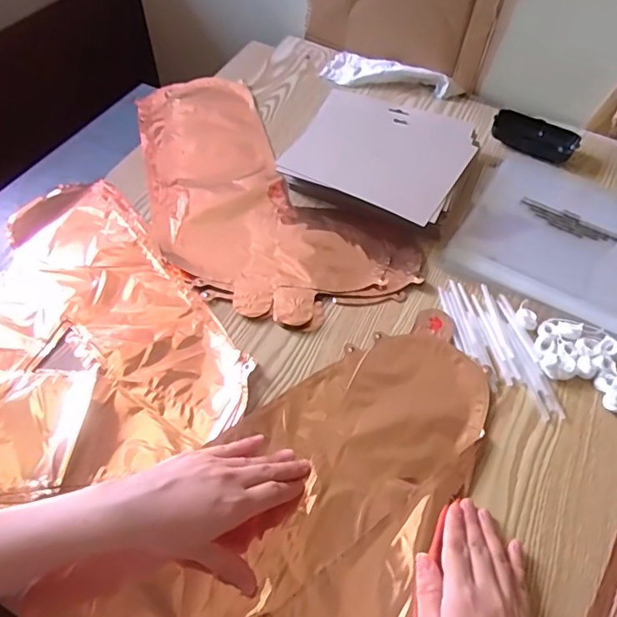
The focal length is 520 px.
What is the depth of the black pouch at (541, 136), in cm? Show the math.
Endpoints: (494, 116), (578, 148)
Real size ≈ 11.7 cm
Size in the image = sqrt((578 - 494)^2 + (148 - 116)^2) = 90 px
Distance from the camera = focal length * real size / size in the image = 520 * 11.7 / 90 = 67.6 cm
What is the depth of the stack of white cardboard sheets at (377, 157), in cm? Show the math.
Endpoints: (311, 124), (458, 180)
Real size ≈ 19.1 cm
Size in the image = sqrt((458 - 311)^2 + (180 - 124)^2) = 157 px
Distance from the camera = focal length * real size / size in the image = 520 * 19.1 / 157 = 63.3 cm
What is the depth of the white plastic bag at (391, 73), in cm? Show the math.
Endpoints: (324, 66), (462, 89)
Real size ≈ 20.4 cm
Size in the image = sqrt((462 - 324)^2 + (89 - 66)^2) = 140 px
Distance from the camera = focal length * real size / size in the image = 520 * 20.4 / 140 = 75.8 cm
